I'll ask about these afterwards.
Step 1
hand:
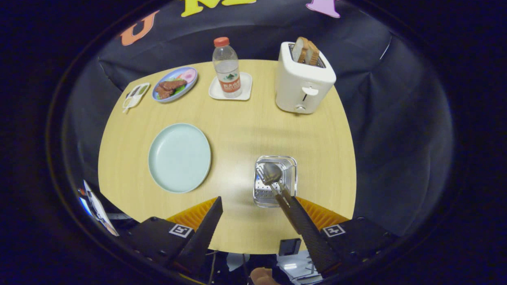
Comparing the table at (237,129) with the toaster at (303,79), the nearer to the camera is the toaster.
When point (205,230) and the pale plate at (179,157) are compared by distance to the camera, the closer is point (205,230).
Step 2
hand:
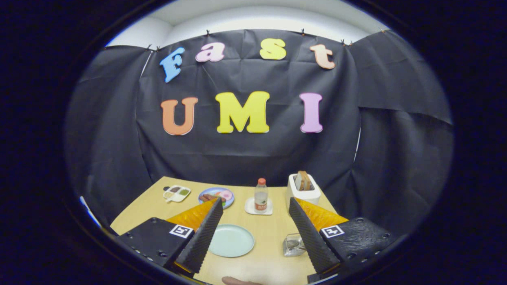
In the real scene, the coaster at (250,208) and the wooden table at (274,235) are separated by 223 mm, point to point.
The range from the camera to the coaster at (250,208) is 603 mm.
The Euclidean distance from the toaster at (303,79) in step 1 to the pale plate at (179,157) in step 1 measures 388 mm.
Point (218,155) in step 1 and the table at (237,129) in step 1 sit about 99 mm from each other.
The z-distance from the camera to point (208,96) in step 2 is 812 mm.
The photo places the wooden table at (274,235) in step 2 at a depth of 414 mm.
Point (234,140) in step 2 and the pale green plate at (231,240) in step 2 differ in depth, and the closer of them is the pale green plate at (231,240) in step 2.
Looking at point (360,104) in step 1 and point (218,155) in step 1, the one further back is point (360,104) in step 1.
